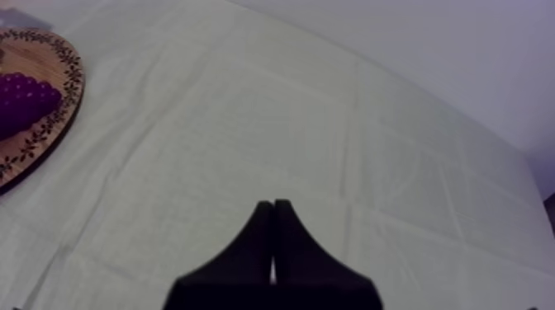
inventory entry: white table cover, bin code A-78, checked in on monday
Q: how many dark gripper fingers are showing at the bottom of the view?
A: there are two dark fingers at the bottom.
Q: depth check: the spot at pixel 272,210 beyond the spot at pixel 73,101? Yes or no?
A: no
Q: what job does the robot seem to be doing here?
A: it's hard to say for sure, but it may be about to pick up or place something on the covered surface, since the gripper looks empty.
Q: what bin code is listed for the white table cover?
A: the bin code listed is A-78.
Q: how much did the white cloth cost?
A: i can't tell what the cloth cost from a photo.
